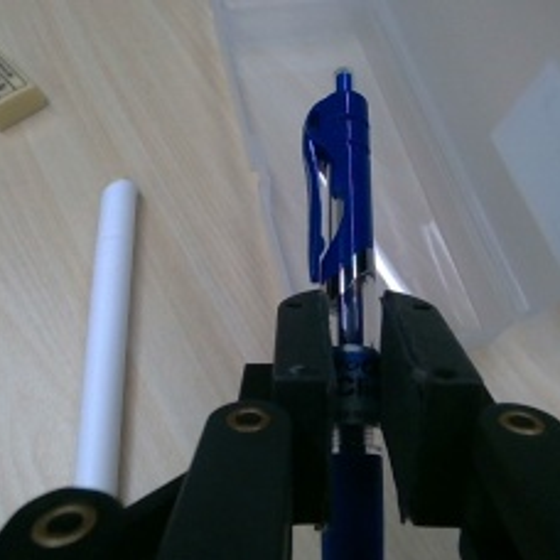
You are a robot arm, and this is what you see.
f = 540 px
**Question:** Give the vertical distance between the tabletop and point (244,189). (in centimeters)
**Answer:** It's 0.0 cm up.

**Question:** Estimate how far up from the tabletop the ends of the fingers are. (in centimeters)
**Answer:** The drop is 7.2 cm.

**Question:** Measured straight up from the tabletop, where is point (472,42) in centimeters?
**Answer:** Its height is 4.9 cm.

